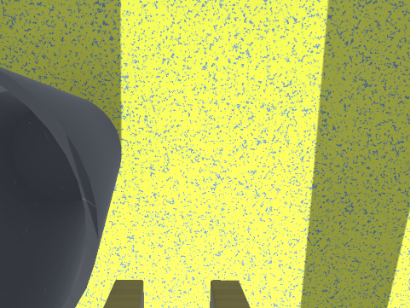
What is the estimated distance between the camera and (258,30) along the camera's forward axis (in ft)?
0.57

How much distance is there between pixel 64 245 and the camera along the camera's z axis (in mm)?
136

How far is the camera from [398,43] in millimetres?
180

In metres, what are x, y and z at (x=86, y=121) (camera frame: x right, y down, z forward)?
(-0.040, -0.011, 0.111)

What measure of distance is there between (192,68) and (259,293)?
136 mm

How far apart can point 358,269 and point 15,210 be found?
0.19 meters

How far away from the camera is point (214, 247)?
19.5cm

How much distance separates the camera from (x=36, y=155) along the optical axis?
0.18 meters

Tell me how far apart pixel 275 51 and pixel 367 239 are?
4.65 inches

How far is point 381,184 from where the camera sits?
0.19 m

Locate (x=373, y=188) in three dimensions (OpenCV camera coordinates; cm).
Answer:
(9.3, 1.9, 19.4)

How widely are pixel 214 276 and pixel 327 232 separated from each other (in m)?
0.07

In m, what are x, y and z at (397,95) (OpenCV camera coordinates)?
(0.099, -0.030, 0.185)

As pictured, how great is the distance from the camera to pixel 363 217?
0.20m

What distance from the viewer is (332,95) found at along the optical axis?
0.601 ft

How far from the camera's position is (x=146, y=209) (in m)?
0.19
